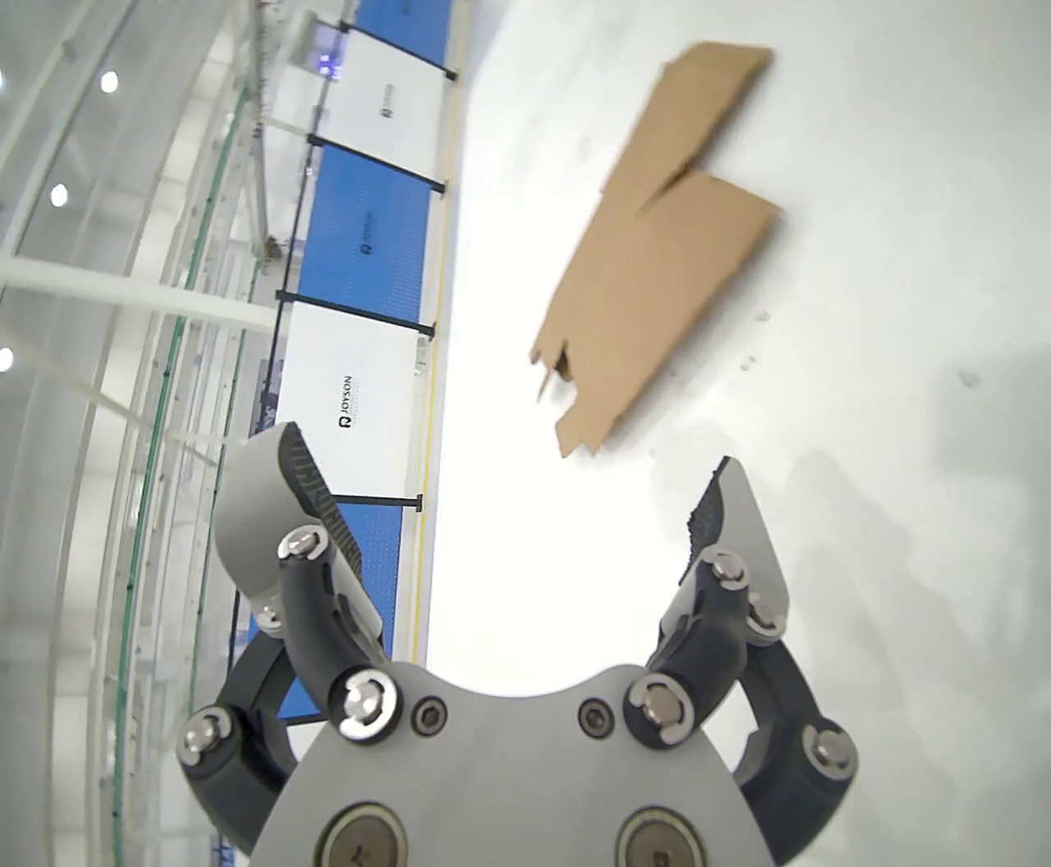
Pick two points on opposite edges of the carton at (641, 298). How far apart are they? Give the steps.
Physical size ≈ 23.9 cm
Endpoints: (562, 455), (767, 50)
Size in pixels = sqrt((767 - 562)^2 + (455 - 50)^2) = 454 px
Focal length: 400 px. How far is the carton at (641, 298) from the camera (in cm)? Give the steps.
Distance from the camera = focal length * physical size / size in pixels = 400 * 23.9 / 454 = 21.1 cm
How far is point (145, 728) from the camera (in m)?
3.79
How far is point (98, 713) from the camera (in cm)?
380.2
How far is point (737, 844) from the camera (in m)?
0.05
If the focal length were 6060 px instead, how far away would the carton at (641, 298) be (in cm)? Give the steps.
Distance from the camera = focal length * physical size / size in pixels = 6060 * 23.9 / 454 = 319.0 cm
